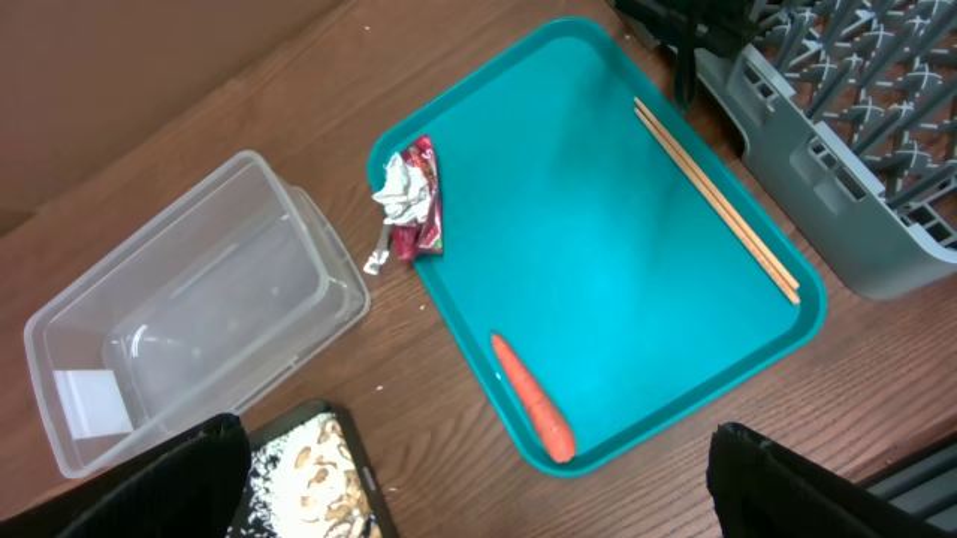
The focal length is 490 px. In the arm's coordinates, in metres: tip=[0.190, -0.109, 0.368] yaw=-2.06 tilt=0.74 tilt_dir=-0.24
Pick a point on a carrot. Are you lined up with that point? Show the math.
Carrot: pixel (549, 425)
Spot straight below the gripper: (567, 407)
Error right in the image ~ -0.015 m
Error up in the image ~ -0.015 m
Image right, in the arm's axes = (cos(yaw), sin(yaw)) = (cos(-2.06), sin(-2.06)) = (-0.470, -0.883)
Image up, in the arm's axes = (-sin(yaw), cos(yaw)) = (0.883, -0.470)
Move = error right * image right + error up * image up = -0.015 * (-0.470, -0.883) + (-0.015) * (0.883, -0.470) = (-0.006, 0.020) m
Goal = tip + move = (0.190, -0.109) + (-0.006, 0.020) = (0.184, -0.089) m
Length of the move = sqrt((-0.006)**2 + 0.020**2) = 0.021 m
Lined up (within 0.02 m)? 0.021 >= 0.02, so no
